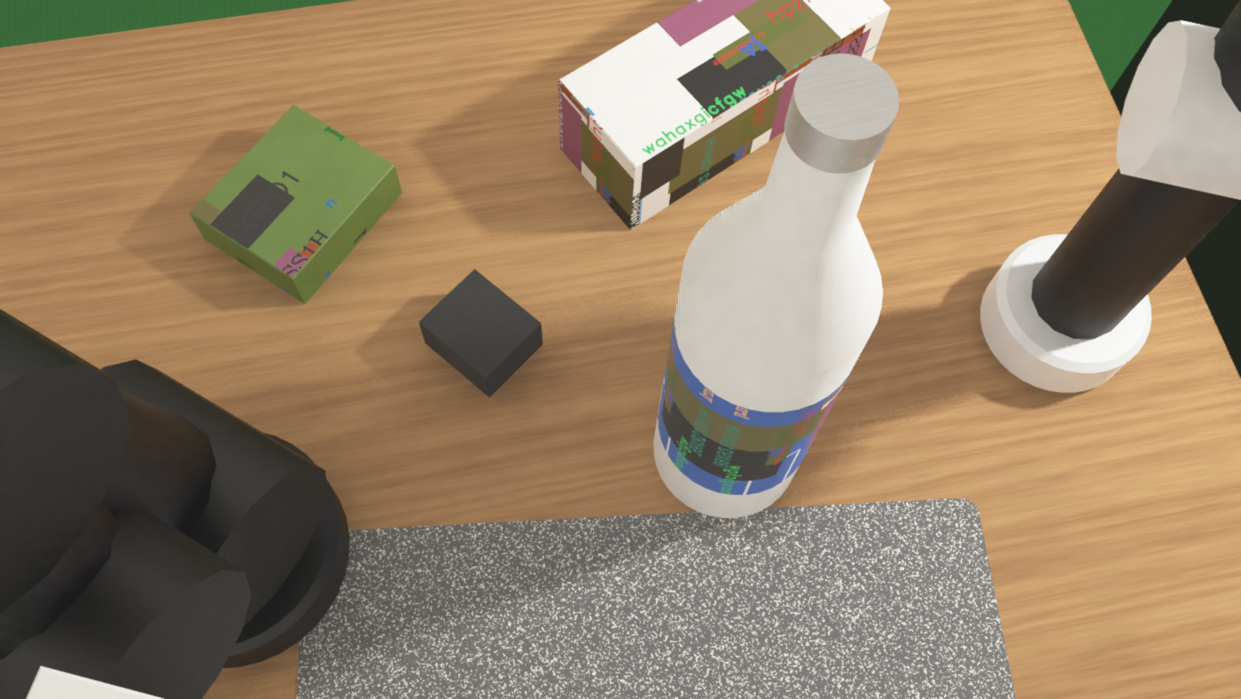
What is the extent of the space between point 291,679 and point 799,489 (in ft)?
0.88

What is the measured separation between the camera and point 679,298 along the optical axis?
438mm

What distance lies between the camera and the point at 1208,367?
62.7cm

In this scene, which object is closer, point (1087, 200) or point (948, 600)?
point (948, 600)

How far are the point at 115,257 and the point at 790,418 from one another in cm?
40.0

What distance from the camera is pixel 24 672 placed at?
0.34 metres

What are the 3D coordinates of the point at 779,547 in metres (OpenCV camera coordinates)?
(0.081, 0.100, 0.577)

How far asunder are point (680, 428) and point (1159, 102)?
235 millimetres

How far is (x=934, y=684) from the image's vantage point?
552 millimetres

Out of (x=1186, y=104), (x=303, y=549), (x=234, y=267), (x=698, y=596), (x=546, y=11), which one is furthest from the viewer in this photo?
(x=546, y=11)

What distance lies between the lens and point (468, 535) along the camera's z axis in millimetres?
575

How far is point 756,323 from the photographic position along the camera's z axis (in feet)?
1.31

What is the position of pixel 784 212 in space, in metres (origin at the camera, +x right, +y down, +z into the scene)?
(0.052, -0.043, 0.362)

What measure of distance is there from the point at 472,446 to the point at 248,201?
7.14 inches

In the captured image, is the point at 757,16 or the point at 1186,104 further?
the point at 757,16

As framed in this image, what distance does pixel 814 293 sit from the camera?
387 millimetres

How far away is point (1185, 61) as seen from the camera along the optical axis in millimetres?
429
